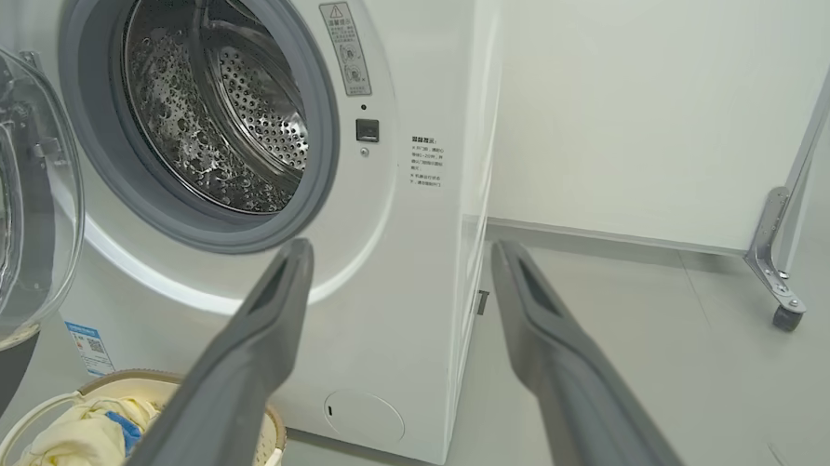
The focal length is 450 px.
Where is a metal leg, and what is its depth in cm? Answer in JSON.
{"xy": [791, 308], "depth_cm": 84.1}
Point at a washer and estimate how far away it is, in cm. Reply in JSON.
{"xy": [349, 52], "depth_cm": 39.3}
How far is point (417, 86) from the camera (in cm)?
37.4
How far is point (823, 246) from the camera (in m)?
1.14
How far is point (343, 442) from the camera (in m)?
0.66
